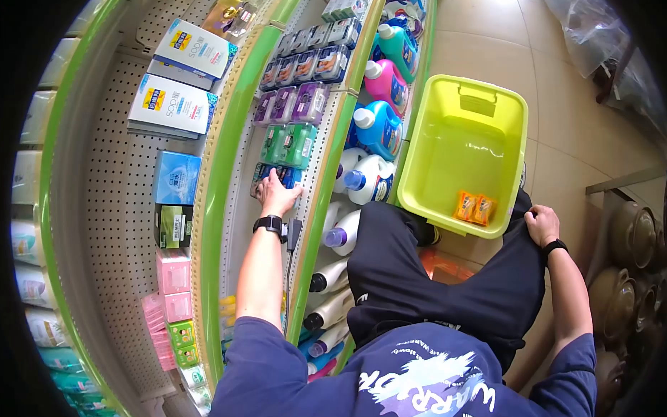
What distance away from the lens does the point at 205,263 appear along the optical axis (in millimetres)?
300

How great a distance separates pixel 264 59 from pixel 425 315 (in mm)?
525

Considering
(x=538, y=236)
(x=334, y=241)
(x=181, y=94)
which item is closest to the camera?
(x=181, y=94)

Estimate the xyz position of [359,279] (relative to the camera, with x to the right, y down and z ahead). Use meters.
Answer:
(0.055, 0.154, 0.457)

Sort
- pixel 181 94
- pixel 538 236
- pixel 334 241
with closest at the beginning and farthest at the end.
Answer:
1. pixel 181 94
2. pixel 538 236
3. pixel 334 241

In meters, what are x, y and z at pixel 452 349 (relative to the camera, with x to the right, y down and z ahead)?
(0.176, 0.213, 0.246)

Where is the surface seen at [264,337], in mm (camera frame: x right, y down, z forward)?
(-93, 167, 243)

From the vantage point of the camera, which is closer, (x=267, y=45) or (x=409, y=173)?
(x=267, y=45)

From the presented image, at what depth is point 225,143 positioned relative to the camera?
0.920 feet

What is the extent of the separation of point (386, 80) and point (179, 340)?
36.01 inches

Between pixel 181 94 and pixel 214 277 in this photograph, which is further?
pixel 214 277

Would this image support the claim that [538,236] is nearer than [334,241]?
Yes

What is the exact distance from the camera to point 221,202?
0.965 feet

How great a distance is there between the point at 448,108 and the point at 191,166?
0.917 metres

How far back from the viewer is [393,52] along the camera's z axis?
63.6cm

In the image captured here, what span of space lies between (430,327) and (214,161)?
0.430m

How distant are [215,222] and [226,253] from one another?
1.634 feet

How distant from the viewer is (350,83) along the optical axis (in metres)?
0.502

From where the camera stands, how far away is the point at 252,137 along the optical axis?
2.259ft

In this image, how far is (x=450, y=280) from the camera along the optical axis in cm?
65.5

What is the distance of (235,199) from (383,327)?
0.613 m

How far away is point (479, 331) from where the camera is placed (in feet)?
0.943

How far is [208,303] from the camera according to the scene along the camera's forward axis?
316 millimetres
